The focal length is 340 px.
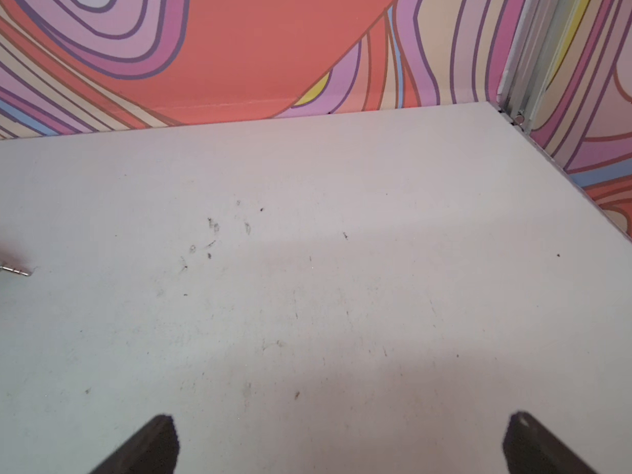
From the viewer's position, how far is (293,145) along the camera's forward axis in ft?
1.122

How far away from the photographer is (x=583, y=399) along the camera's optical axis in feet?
0.541

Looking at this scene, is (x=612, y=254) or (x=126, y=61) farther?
(x=126, y=61)

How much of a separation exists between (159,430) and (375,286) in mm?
154

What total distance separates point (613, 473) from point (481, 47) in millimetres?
396

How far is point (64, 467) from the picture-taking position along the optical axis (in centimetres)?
16.4

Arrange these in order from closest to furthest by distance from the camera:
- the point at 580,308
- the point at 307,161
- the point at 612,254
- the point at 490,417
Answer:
the point at 490,417, the point at 580,308, the point at 612,254, the point at 307,161

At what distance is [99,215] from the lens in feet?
0.930

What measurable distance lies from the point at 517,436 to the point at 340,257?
0.528 feet

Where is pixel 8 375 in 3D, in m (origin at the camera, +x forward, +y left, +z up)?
(0.196, 0.162, -0.069)

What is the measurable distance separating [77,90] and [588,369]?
0.502 m

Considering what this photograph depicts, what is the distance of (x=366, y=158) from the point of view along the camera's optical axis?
32.0cm

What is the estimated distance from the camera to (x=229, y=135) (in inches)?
14.16

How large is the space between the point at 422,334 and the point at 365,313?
0.116 feet

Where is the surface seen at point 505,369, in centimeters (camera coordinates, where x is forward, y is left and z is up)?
(17.8, -10.2, -6.7)

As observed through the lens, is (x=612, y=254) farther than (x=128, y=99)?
No

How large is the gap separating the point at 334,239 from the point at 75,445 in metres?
0.174

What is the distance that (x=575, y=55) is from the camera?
0.340m

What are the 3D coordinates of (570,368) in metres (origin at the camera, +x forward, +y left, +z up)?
(0.175, -0.138, -0.066)

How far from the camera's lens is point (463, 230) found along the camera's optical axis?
0.824ft

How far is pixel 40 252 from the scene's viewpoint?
0.851 feet

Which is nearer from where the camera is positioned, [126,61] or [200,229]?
[200,229]

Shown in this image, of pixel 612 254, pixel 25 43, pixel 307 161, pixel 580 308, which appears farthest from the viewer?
pixel 25 43
